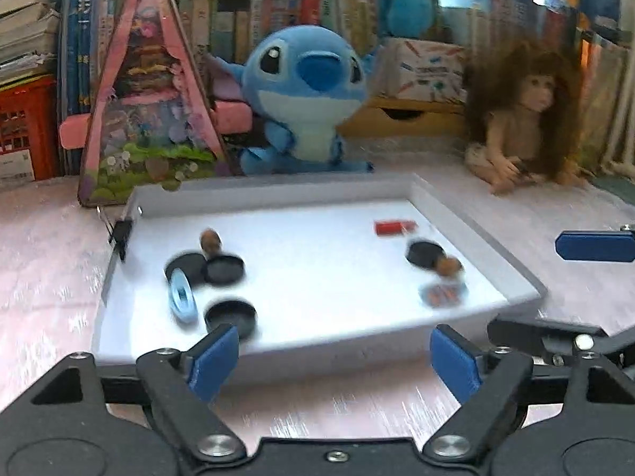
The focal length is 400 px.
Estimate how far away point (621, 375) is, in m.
0.075
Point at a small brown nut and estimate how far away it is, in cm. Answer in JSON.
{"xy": [446, 265], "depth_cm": 32.1}
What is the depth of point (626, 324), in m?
0.285
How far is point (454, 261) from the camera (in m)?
0.322
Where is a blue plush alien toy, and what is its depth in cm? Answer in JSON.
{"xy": [302, 78], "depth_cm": 40.4}
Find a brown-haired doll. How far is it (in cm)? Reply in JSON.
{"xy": [520, 102], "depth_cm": 52.8}
